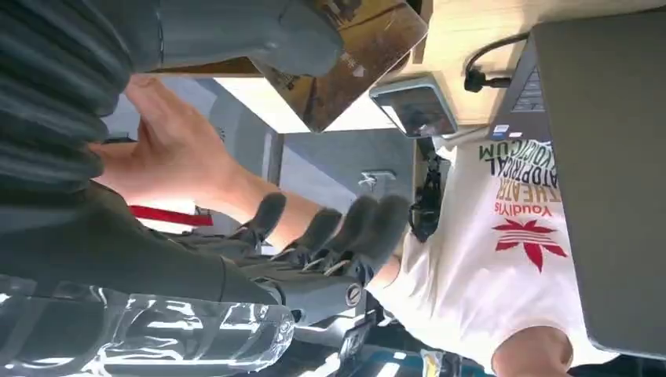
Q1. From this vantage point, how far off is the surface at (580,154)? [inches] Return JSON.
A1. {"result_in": 8.4}

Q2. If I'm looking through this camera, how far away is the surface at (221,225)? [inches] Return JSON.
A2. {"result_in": 47.9}

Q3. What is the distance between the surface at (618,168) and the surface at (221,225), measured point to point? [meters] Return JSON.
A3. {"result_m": 1.174}

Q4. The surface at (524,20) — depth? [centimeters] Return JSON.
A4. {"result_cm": 29.1}

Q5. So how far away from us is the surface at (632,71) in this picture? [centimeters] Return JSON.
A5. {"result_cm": 23.8}

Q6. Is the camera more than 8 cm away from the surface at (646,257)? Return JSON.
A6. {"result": true}

